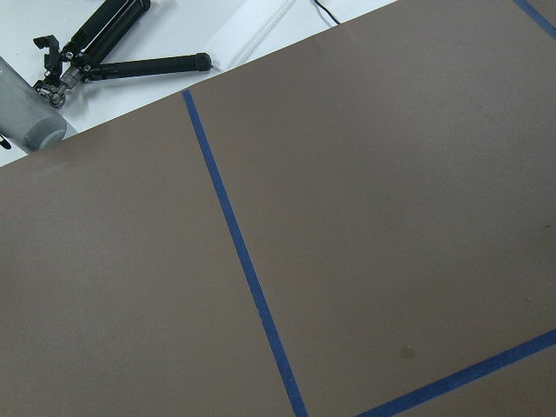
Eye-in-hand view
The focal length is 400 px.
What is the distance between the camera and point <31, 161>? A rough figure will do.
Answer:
488 millimeters
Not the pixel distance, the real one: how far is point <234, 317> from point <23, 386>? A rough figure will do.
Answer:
208 millimeters
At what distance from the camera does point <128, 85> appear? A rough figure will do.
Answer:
646 millimeters
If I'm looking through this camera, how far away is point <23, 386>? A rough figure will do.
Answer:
374 millimeters
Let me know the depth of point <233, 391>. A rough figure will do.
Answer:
341 millimeters
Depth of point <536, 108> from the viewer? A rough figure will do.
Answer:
405 millimeters
